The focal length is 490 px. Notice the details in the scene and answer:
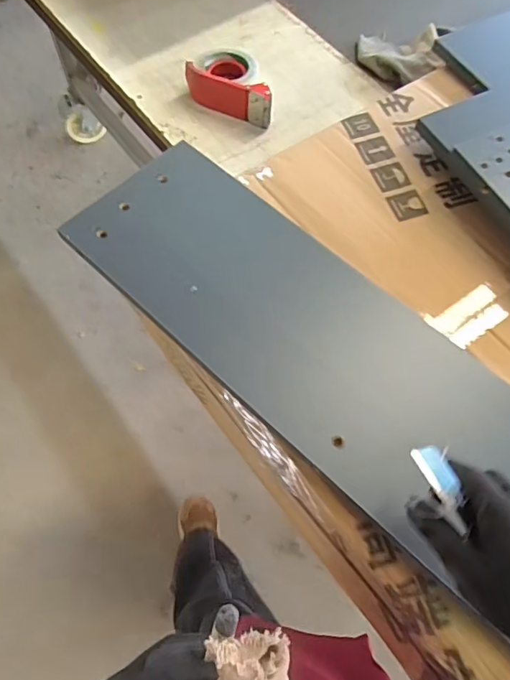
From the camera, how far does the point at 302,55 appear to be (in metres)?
0.89

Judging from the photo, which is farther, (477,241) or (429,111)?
(429,111)

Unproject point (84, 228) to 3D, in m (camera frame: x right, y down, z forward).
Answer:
(-0.194, -0.126, 0.556)

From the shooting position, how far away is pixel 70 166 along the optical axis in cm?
159.1

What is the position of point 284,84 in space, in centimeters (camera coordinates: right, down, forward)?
(5.0, -44.6, 86.1)

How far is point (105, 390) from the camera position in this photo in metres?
1.31

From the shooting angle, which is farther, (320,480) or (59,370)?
(59,370)

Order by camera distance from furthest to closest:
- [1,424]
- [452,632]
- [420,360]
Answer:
[1,424] → [420,360] → [452,632]

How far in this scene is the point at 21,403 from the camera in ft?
4.24

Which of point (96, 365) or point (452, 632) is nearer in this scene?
point (452, 632)

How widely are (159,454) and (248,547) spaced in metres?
0.32

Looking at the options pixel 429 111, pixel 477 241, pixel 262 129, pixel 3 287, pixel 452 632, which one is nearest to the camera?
pixel 452 632

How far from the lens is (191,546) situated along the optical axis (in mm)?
1036

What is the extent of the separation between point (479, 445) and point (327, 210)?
1.055 feet

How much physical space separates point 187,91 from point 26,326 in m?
0.83

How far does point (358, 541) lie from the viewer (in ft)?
1.47

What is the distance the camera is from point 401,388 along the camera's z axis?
0.53m

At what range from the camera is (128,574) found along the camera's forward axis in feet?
3.90

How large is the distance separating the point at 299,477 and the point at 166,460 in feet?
2.76

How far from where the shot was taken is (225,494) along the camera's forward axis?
1.20 m

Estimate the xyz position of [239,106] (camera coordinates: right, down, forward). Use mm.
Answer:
(-25, -380, 802)

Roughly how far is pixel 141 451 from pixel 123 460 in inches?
2.06

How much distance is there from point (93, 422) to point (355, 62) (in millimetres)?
1023
